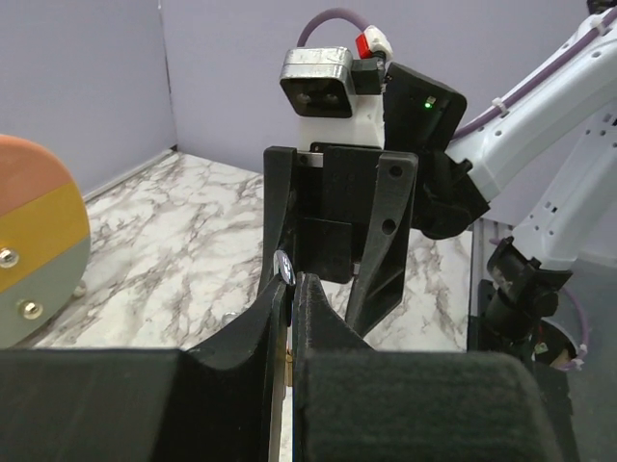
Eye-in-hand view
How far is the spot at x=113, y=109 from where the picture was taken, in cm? 75.4
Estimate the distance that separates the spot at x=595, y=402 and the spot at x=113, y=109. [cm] 93.1
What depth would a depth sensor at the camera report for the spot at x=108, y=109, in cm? 74.3
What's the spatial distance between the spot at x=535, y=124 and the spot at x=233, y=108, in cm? 67.9
